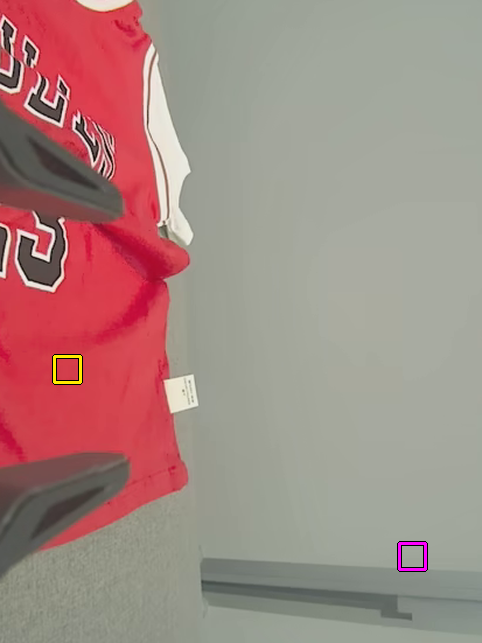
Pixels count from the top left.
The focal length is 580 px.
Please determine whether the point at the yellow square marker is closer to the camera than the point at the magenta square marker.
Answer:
Yes.
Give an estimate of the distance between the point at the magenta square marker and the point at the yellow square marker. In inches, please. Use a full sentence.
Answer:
The segment joining the point at the magenta square marker and the point at the yellow square marker has a length of 21.5 inches.
